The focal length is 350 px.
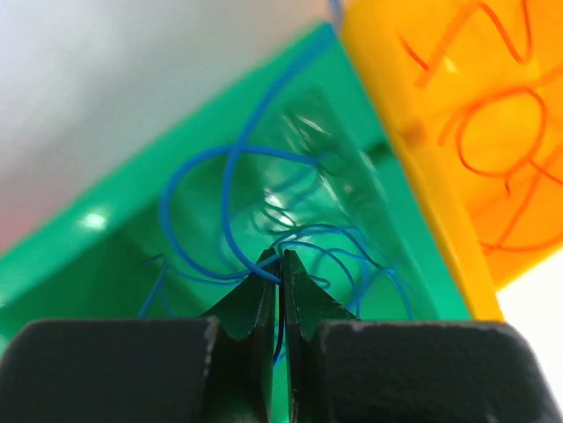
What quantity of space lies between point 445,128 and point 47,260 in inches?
6.99

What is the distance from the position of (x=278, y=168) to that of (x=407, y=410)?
5.64 inches

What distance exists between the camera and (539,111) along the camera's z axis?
0.181 m

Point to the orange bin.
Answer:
(413,166)

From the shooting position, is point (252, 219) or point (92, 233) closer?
point (92, 233)

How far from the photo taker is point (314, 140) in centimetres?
15.9

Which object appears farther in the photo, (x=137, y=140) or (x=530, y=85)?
(x=530, y=85)

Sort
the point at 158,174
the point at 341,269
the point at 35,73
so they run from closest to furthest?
the point at 158,174 → the point at 35,73 → the point at 341,269

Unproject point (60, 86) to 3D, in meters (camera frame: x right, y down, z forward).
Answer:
(-0.087, -0.051, 0.133)

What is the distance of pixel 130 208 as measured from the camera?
99mm

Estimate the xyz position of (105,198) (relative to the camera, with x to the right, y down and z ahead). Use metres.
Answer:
(-0.050, -0.005, 0.097)

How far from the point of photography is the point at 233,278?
18.1cm

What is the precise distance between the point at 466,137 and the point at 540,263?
0.082m

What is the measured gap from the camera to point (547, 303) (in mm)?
272

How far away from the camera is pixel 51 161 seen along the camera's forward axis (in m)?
0.144

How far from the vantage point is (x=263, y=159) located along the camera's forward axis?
0.533ft

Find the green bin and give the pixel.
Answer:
(78, 264)

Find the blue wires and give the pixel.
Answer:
(230,175)

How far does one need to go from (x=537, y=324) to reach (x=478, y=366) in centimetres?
32.6

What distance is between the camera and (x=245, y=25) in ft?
0.455
